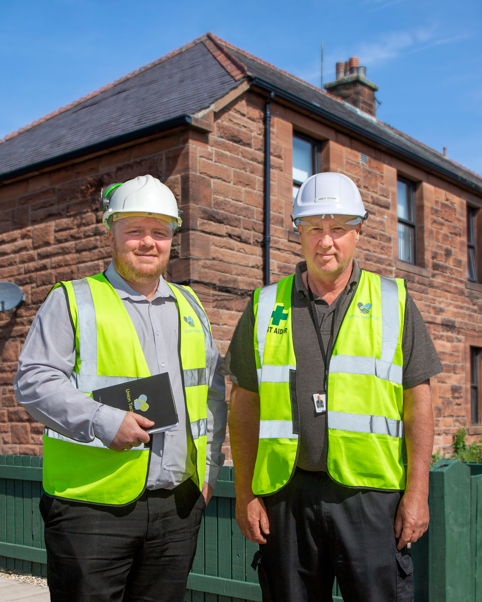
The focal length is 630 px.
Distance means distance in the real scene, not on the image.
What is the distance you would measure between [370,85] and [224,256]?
8.75 meters

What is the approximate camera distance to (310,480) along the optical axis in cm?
262

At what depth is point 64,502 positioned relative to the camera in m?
2.63

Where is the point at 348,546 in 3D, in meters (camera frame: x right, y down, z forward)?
(0.43, 0.98, 2.49)

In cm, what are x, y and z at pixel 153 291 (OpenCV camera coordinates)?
(-44, -5, 311)

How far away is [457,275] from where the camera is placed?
12711mm

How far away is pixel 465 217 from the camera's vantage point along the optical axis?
523 inches

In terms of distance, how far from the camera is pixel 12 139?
44.7 ft

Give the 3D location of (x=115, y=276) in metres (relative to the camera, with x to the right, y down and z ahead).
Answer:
(-0.62, -0.12, 3.06)

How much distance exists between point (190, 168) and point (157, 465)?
5506mm

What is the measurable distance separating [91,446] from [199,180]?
18.3ft

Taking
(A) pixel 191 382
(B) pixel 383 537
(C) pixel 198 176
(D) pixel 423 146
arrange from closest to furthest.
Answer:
(B) pixel 383 537 < (A) pixel 191 382 < (C) pixel 198 176 < (D) pixel 423 146

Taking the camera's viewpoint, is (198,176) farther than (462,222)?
No

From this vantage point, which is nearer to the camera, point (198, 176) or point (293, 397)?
point (293, 397)

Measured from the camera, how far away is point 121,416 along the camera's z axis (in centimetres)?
257

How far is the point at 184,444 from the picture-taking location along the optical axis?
9.46 ft

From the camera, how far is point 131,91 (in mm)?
11328

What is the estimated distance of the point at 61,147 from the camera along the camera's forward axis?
391 inches

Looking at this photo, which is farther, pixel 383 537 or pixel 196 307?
pixel 196 307

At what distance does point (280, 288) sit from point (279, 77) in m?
9.40

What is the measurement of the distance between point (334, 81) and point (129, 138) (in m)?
8.22

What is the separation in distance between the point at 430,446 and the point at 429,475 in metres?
0.53

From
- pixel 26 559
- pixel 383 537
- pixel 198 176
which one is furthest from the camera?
pixel 198 176
